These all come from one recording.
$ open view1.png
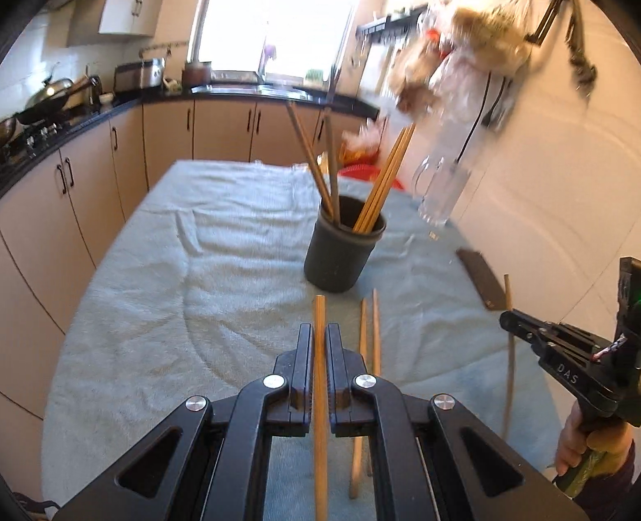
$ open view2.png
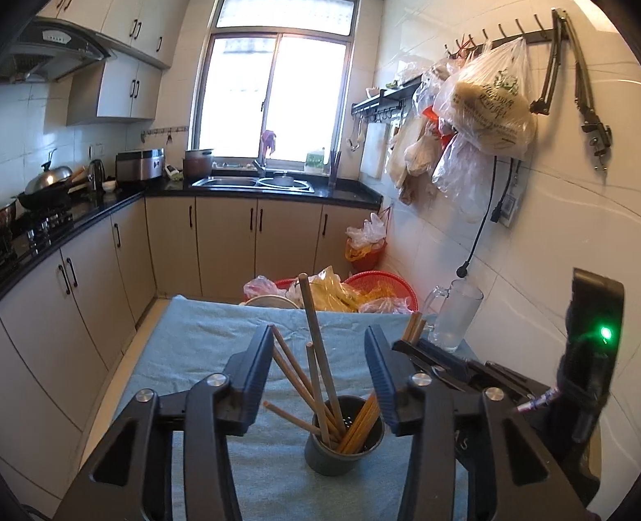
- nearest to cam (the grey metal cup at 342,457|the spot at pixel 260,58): the grey metal cup at 342,457
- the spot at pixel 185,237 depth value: 1.379 m
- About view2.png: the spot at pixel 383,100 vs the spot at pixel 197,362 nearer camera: the spot at pixel 197,362
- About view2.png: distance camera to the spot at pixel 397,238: 1.211 m
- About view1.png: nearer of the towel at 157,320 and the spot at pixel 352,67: the towel at 157,320
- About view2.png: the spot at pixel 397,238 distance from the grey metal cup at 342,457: 1.114 m
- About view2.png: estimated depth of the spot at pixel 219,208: 1.336 m
